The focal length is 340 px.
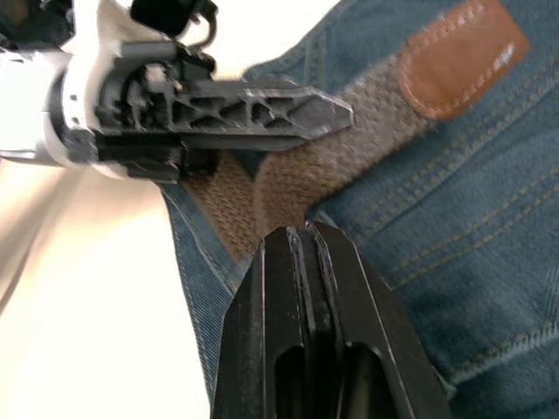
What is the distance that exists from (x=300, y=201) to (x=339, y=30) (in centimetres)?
13.2

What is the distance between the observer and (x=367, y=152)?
0.138 m

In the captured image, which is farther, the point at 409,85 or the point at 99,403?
the point at 99,403

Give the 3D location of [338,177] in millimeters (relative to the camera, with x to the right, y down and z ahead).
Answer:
(25, -11, 143)

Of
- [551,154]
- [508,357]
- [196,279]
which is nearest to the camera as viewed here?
[508,357]

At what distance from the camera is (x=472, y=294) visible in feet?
0.360

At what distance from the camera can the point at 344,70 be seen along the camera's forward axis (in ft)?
0.651

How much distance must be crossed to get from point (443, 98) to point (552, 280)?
0.069 m

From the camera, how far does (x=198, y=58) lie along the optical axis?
157mm

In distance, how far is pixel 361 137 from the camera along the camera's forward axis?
0.136m

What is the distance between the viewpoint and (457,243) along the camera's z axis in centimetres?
12.1

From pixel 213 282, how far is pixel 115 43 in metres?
0.115

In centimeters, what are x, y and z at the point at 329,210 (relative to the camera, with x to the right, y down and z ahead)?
(2.2, 0.3, 14.7)

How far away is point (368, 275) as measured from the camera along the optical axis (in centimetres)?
6.7

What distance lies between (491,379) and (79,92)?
0.592ft

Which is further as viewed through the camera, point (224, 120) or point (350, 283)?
point (224, 120)

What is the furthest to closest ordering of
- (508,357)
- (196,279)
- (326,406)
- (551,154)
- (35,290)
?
(35,290), (196,279), (551,154), (508,357), (326,406)

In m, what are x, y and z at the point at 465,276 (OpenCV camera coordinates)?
(0.063, 0.024, 0.113)

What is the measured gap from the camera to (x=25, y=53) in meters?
0.179

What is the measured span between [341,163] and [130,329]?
0.467 feet

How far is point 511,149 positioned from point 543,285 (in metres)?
0.054

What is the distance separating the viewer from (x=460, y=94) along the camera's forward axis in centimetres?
12.2

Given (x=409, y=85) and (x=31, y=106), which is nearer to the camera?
(x=409, y=85)
